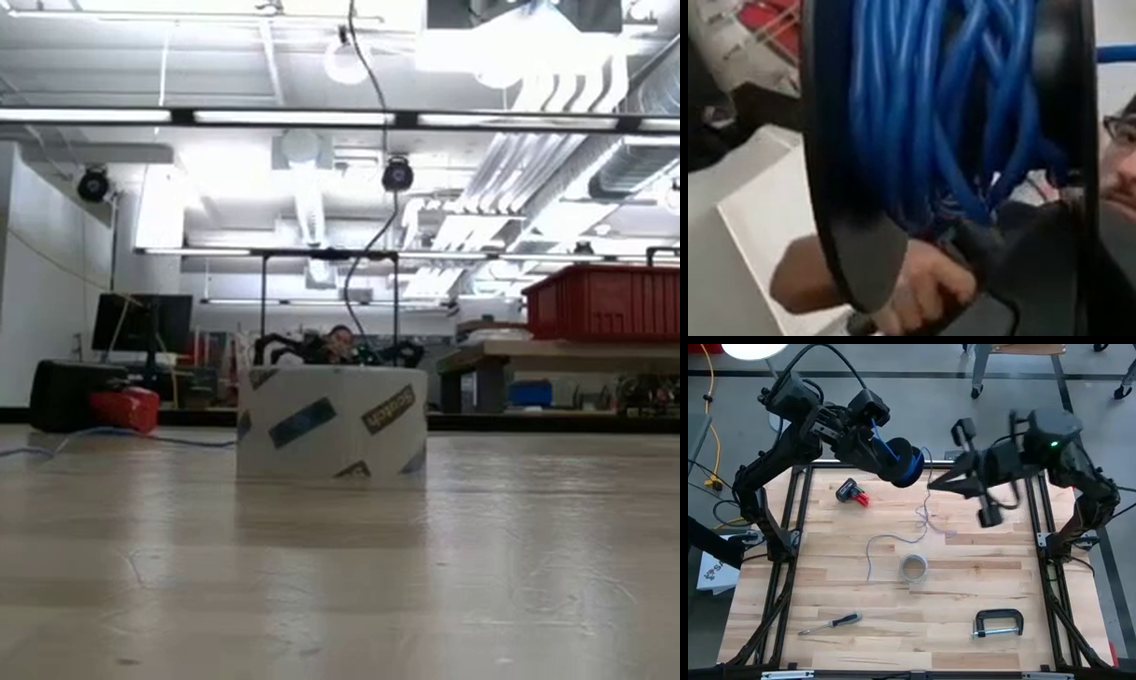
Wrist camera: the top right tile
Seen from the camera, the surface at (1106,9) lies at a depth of 3.483 m.
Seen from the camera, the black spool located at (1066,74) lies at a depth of 0.099 m.
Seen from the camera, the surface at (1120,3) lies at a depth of 3.464 m.
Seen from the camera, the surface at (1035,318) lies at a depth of 0.067 m.
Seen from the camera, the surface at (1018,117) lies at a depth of 0.102 m.
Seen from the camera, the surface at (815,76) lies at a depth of 0.099 m.
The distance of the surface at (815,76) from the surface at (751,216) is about 3.681 m.
